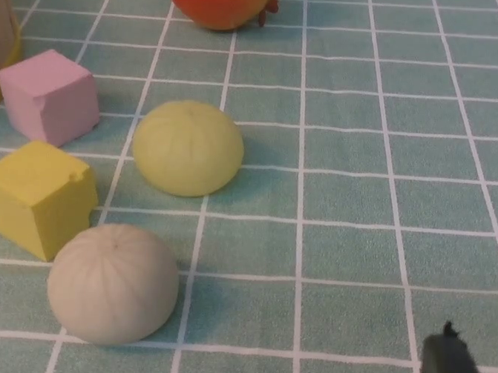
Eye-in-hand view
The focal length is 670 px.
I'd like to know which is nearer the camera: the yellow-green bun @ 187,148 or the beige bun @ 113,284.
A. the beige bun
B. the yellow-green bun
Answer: A. the beige bun
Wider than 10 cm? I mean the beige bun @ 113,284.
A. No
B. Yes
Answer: A. No
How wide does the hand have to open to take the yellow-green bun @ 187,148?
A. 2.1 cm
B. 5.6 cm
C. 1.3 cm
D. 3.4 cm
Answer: B. 5.6 cm
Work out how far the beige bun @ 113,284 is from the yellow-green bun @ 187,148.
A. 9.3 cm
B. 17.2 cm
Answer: A. 9.3 cm
